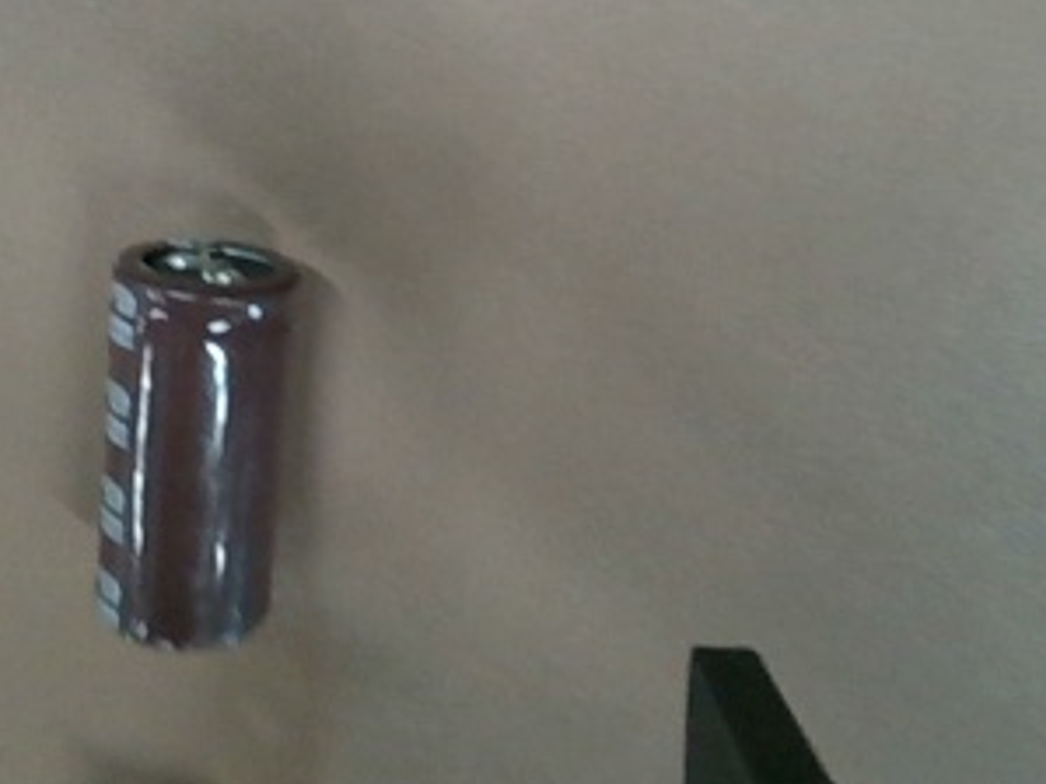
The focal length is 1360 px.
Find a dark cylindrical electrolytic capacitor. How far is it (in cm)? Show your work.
Position in the image: (197, 306)
Edges: (170, 647), (209, 243)
Size in the image = √((209 - 170)² + (647 - 243)²) = 406 px
Real size ≈ 6.6 cm
Distance from the camera = focal length · real size / size in the image = 1360 · 6.6 / 406 = 22.1 cm
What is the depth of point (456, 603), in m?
0.241
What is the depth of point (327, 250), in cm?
23.0
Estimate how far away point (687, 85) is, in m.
0.216
